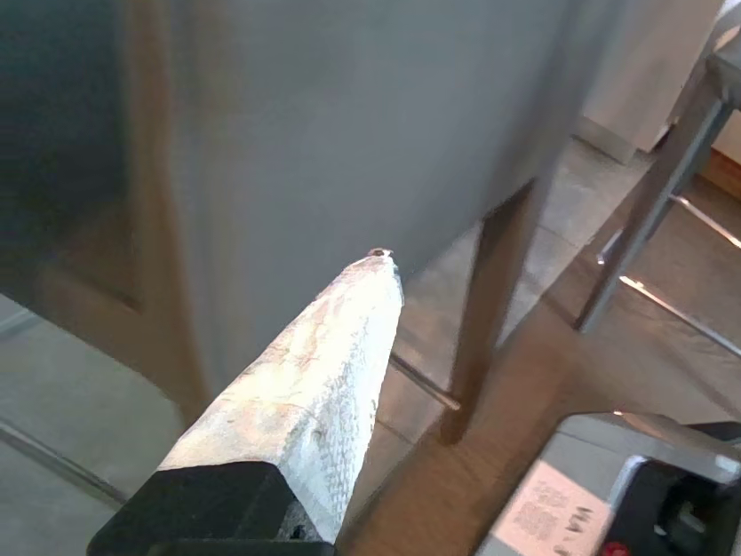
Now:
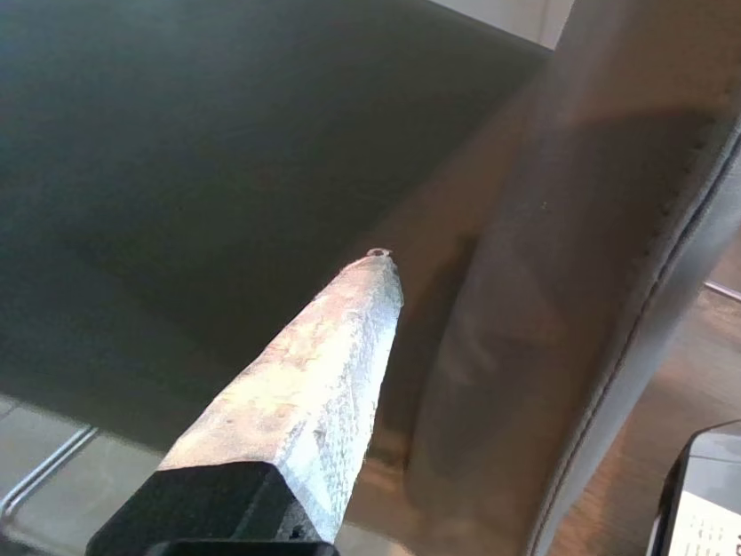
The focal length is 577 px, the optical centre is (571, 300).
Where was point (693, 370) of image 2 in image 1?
[623, 373]
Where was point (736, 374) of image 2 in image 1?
[664, 384]
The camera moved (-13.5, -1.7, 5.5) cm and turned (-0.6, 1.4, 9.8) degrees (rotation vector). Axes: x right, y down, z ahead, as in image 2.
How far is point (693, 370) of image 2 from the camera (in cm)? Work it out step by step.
Match in image 1: (623, 373)
Lens distortion: small
Without the rotation = (623, 373) rotated by (0.6, -1.4, -9.8) degrees = (620, 358)
Shift in x = 620 - 693 = -73 px
Pixels from centre = 620 - 571 = 49 px
Depth = (focal length * move right - pixels from centre * move ahead) / shift = (577 * (-13.5) - 49 * 5.5) / (-73) = (-7789.5 - 269.5) / (-73) = -8059 / (-73) = 110.4 cm
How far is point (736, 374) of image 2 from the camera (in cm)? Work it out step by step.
Match in image 1: (664, 384)
Lens distortion: small
Without the rotation = (664, 384) rotated by (0.6, -1.4, -9.8) degrees = (662, 362)
Shift in x = 662 - 736 = -74 px
Pixels from centre = 662 - 571 = 91 px
Depth = (focal length * move right - pixels from centre * move ahead) / shift = (577 * (-13.5) - 91 * 5.5) / (-74) = (-7789.5 - 500.5) / (-74) = -8290 / (-74) = 112.0 cm
